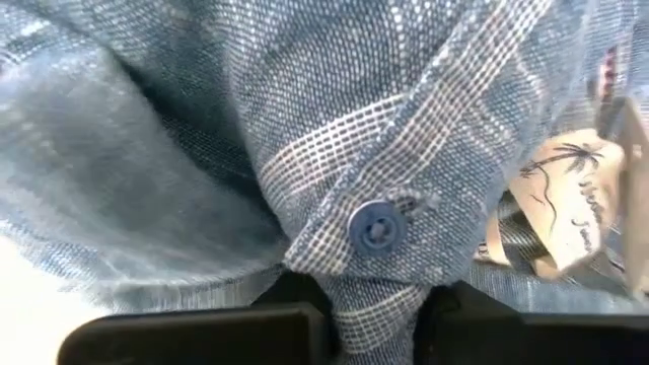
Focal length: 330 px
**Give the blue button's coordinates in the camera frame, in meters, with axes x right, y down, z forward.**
(0.010, 0.008, 0.064)

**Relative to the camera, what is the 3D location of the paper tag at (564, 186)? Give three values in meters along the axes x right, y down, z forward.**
(0.078, 0.000, 0.107)

